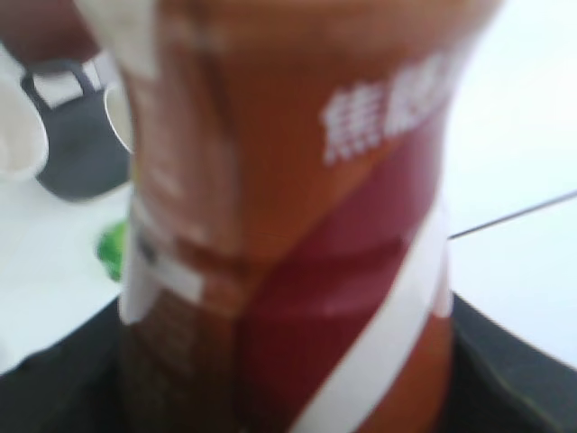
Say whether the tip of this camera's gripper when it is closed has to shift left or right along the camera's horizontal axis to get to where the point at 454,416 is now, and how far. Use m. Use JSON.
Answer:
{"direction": "right", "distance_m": 0.031}

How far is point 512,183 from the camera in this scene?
424 mm

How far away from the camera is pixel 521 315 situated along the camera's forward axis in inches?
16.34

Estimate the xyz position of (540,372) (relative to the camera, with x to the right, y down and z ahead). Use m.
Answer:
(0.039, 0.027, 0.069)

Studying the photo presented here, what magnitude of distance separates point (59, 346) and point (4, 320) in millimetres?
230

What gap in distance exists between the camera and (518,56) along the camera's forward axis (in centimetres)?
42.4

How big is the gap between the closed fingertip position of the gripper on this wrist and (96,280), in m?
0.26

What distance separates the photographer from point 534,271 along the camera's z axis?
41.6 centimetres

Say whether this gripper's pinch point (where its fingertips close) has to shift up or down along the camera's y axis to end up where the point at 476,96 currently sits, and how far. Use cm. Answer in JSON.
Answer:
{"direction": "up", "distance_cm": 12.4}

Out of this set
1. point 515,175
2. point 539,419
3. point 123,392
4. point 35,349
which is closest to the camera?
point 539,419

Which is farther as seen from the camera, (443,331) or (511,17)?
(511,17)

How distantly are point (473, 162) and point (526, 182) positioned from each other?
53mm

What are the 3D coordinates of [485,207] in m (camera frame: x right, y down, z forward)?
(0.186, 0.007, 0.425)

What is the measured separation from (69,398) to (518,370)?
6.7cm

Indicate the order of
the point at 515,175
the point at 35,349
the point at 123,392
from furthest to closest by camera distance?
the point at 515,175
the point at 35,349
the point at 123,392

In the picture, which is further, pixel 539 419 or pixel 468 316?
pixel 468 316

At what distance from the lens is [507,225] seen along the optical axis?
0.42 meters

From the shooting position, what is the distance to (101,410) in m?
0.07

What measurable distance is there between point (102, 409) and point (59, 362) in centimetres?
1.1

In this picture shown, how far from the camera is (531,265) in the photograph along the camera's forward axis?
1.368ft

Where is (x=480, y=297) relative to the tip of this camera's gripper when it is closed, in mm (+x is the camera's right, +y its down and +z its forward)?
(180, 66, 298)

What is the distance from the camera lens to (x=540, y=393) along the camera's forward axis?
0.205ft

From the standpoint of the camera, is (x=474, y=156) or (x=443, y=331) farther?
(x=474, y=156)

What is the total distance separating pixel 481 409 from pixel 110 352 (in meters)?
0.06

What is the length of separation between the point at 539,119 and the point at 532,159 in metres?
0.04

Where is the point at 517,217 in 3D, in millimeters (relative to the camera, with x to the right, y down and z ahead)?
(215, 17, 422)

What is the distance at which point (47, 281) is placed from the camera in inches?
11.85
